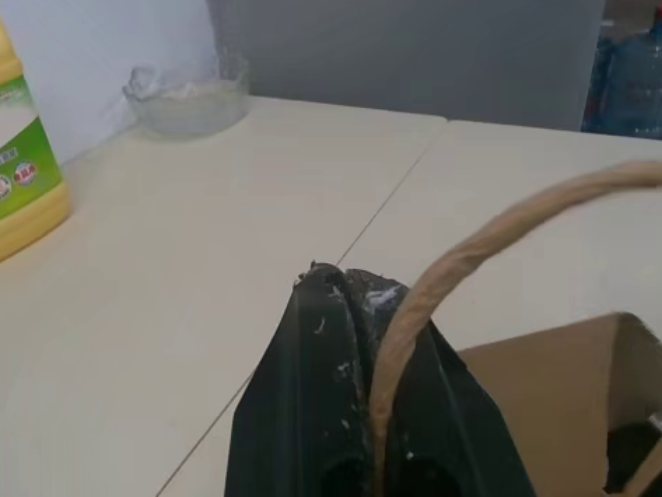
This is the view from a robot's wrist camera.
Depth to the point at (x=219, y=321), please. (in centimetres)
Roughly 39.2 centimetres from the viewpoint.
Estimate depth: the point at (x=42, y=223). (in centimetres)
The depth is 50.0 centimetres.
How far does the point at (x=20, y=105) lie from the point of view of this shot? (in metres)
0.451 metres, roughly.
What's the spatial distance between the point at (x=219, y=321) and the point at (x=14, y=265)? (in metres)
I get 0.223 metres.
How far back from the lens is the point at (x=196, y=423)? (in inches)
Close to 12.7 inches.
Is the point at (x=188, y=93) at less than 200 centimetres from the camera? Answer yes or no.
Yes
